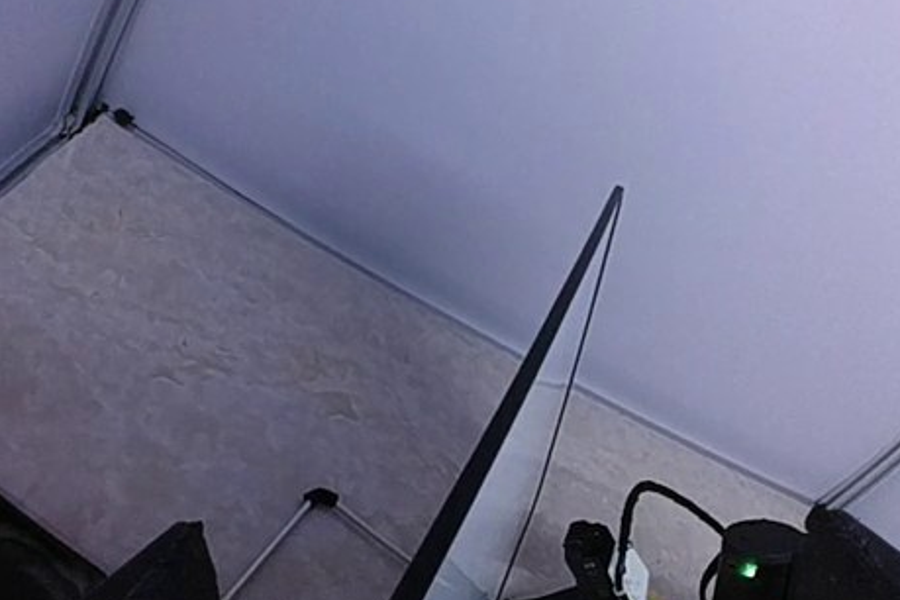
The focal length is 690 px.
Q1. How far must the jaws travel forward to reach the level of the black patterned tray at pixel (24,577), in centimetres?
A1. 10 cm

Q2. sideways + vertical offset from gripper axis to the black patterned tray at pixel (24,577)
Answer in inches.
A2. 10 in left; 8 in down

